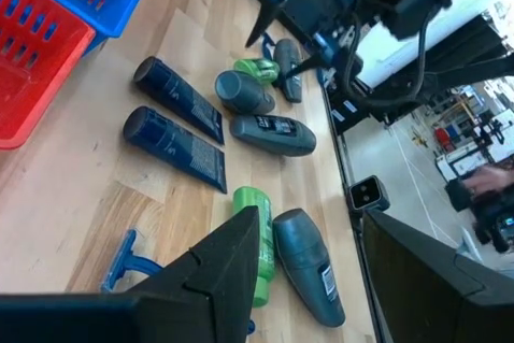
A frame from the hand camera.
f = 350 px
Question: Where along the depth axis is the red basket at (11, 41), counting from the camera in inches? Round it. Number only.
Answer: 8

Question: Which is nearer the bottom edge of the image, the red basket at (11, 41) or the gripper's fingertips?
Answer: the gripper's fingertips

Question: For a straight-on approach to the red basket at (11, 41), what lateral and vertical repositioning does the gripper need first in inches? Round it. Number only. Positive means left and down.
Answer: 7, -2

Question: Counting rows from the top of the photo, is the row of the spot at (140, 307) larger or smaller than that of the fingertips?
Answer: larger

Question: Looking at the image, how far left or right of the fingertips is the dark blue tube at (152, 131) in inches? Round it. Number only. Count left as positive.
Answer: 4

